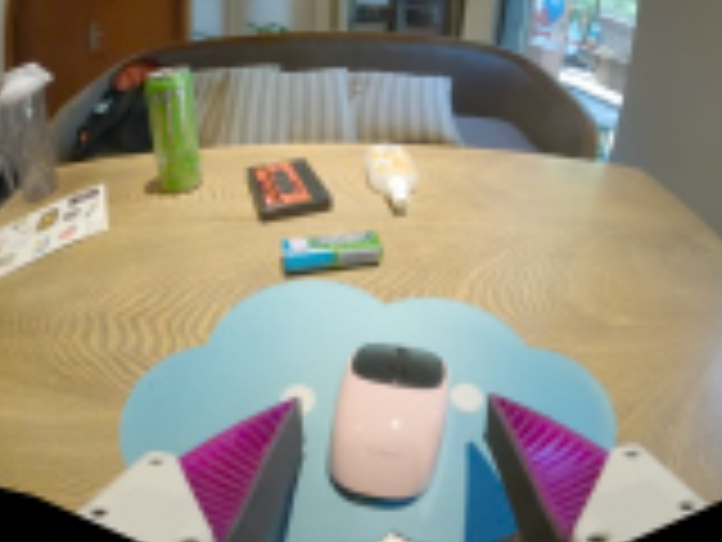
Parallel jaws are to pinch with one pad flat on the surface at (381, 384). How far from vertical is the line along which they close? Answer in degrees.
7 degrees
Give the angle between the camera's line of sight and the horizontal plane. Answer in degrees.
38 degrees
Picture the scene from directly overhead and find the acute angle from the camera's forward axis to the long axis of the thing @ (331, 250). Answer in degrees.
75 degrees
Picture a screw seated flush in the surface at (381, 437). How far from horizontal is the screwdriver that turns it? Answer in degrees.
68 degrees
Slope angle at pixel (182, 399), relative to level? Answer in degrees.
0 degrees
